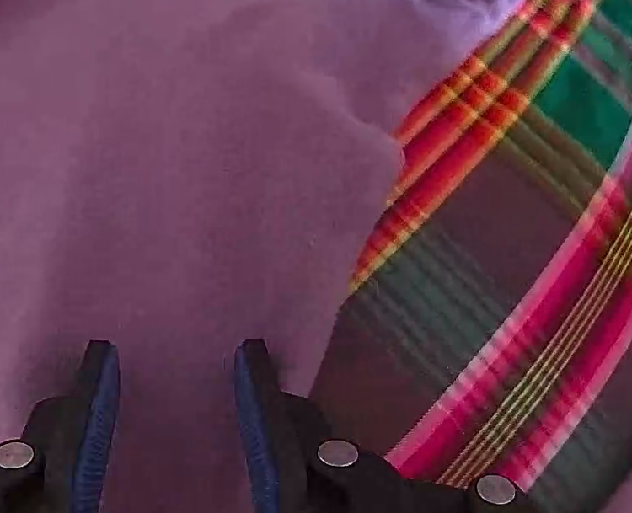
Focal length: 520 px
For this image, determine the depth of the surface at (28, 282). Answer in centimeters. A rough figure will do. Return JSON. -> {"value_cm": 12}
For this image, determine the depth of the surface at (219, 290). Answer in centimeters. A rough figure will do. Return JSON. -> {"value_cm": 13}
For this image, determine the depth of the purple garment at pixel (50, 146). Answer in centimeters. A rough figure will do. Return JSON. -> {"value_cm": 14}
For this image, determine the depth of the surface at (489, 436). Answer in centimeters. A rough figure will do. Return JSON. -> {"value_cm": 13}
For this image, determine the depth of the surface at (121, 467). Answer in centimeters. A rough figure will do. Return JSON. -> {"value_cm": 11}
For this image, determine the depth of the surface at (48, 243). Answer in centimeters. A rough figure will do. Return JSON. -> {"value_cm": 13}
